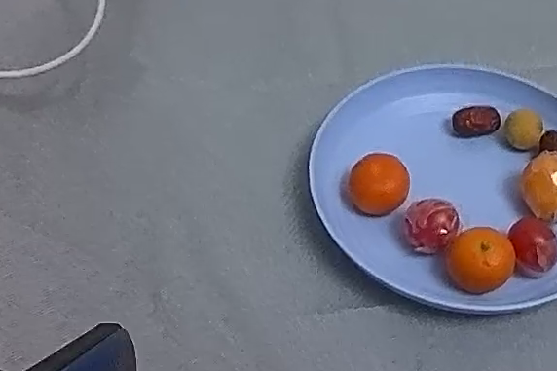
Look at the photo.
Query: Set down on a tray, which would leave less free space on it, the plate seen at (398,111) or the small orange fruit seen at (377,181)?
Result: The plate.
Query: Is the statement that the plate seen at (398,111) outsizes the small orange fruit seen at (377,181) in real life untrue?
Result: No.
